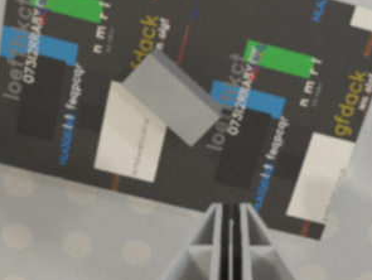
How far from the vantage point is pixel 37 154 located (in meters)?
0.272

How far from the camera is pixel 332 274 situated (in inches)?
11.59

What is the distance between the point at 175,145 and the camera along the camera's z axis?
0.855 feet

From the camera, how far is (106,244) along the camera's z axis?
302 mm
